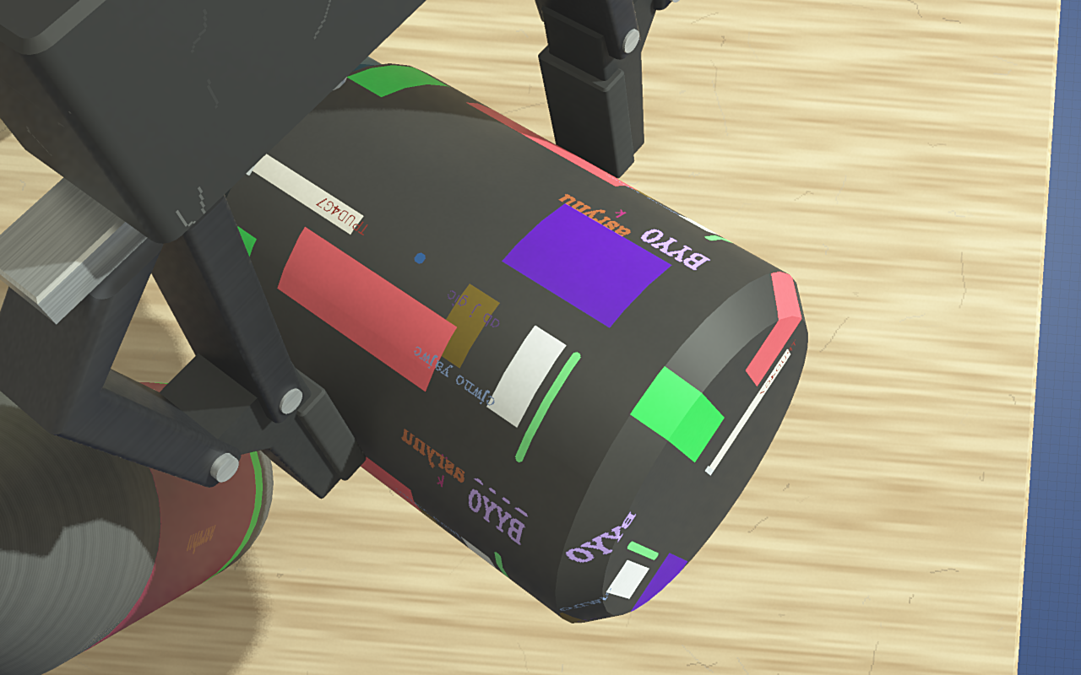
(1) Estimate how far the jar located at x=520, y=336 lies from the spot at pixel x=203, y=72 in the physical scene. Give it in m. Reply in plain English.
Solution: A string stretched from the spot at pixel x=203, y=72 to the jar located at x=520, y=336 would measure 0.085m.
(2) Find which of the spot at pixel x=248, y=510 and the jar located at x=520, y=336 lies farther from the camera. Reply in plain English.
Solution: Of the spot at pixel x=248, y=510 and the jar located at x=520, y=336, the one farther from the camera is the spot at pixel x=248, y=510.
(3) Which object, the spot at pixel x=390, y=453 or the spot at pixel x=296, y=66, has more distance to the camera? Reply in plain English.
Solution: Out of the spot at pixel x=390, y=453 and the spot at pixel x=296, y=66, the one further from the camera is the spot at pixel x=390, y=453.
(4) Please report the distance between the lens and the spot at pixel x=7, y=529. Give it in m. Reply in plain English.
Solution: The camera's distance to the spot at pixel x=7, y=529 comes out to 0.217m.
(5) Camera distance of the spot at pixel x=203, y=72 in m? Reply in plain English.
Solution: The distance between the lens and the spot at pixel x=203, y=72 is 0.147m.
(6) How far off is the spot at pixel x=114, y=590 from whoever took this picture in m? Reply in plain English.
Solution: The camera's distance to the spot at pixel x=114, y=590 comes out to 0.242m.
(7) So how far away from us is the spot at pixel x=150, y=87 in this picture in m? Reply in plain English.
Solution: Looking through the camera, the spot at pixel x=150, y=87 is about 0.142m away.
